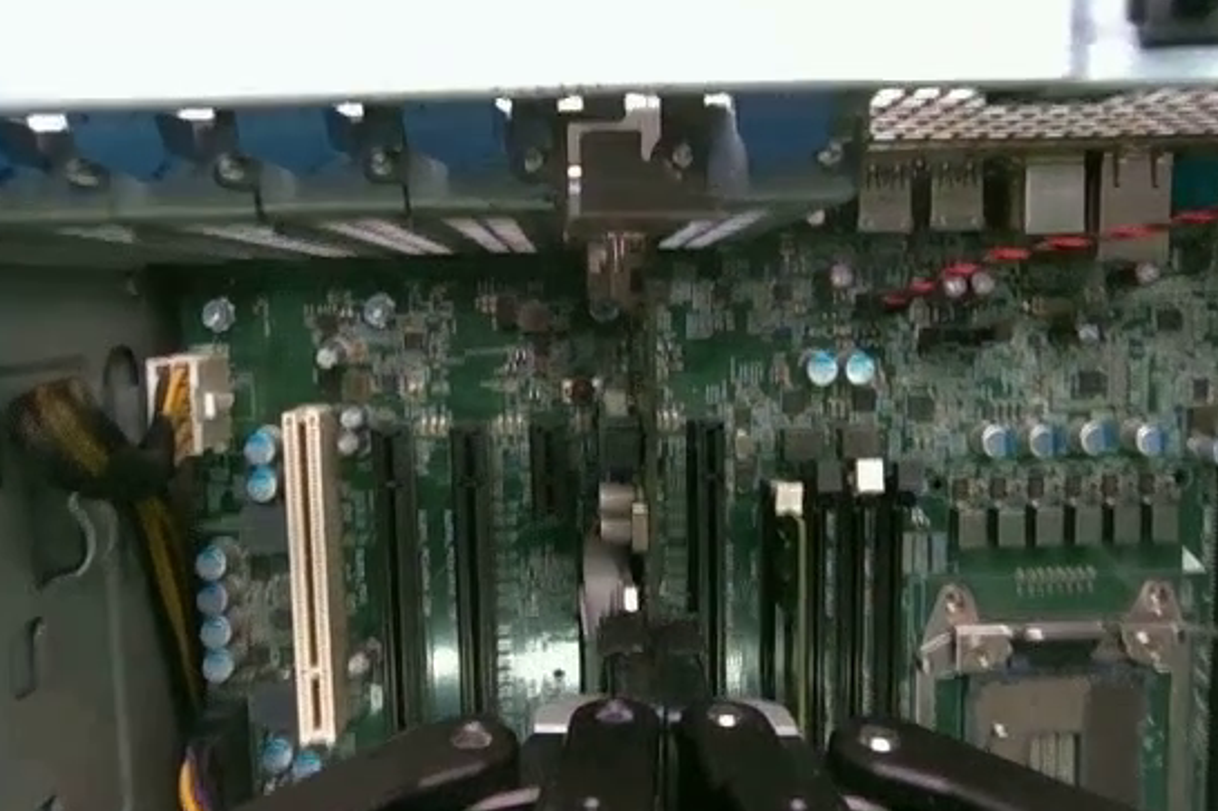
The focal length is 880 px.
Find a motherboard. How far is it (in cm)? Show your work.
Position in the image: (906, 456)
Edge pixels: (195, 493), (1216, 493)
Apparent size = 1216 - 195 = 1021 px
True size: about 27.5 cm
Depth = focal length * true size / apparent size = 880 * 27.5 / 1021 = 23.7 cm
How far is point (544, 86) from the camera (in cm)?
7.9
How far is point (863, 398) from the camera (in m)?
0.23
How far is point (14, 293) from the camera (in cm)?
17.3
